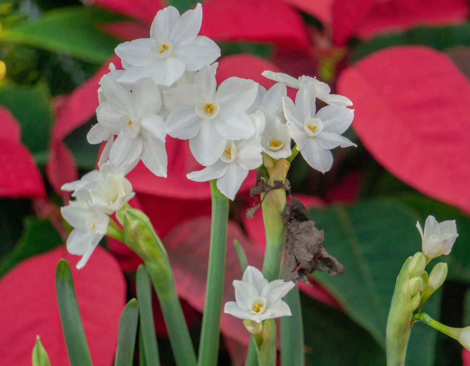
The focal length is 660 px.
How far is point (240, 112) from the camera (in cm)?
20.9
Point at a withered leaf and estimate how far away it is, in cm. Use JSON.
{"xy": [305, 245], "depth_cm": 21.8}
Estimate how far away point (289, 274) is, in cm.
21.6
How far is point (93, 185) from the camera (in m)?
0.26
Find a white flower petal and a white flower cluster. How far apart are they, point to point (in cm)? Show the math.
White flower petal: pixel (153, 154), depth ≈ 21.6 cm
White flower cluster: pixel (198, 119), depth ≈ 21.3 cm
Offset across the image ≈ 1.9 cm
Depth offset = 21.6 - 21.3 = 0.3 cm
Distance = √(offset across the image² + depth offset²) = √(1.9² + 0.3²) = 1.9 cm
